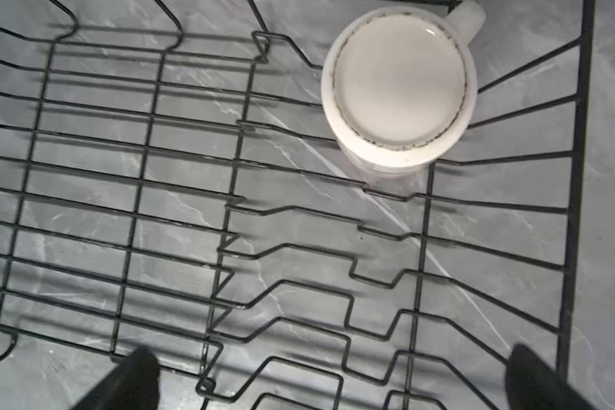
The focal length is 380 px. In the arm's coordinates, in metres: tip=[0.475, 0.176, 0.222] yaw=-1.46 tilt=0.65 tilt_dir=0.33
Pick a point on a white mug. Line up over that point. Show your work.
White mug: at (398, 75)
Going straight down, the gripper lands at: (364, 268)
Error right in the picture: about 0.024 m
Error up in the picture: about 0.103 m
Picture right, in the arm's axes = (cos(yaw), sin(yaw)) = (cos(-1.46), sin(-1.46)) = (0.111, -0.994)
Picture up, in the arm's axes = (-sin(yaw), cos(yaw)) = (0.994, 0.111)
Move = error right * picture right + error up * picture up = 0.024 * (0.111, -0.994) + 0.103 * (0.994, 0.111) = (0.105, -0.012) m
New position = tip + move = (0.475, 0.176) + (0.105, -0.012) = (0.580, 0.164) m
Distance to move = sqrt(0.105^2 + (-0.012)^2) = 0.106 m
Lined up before moving (within 0.02 m)? 0.106 >= 0.02, so no
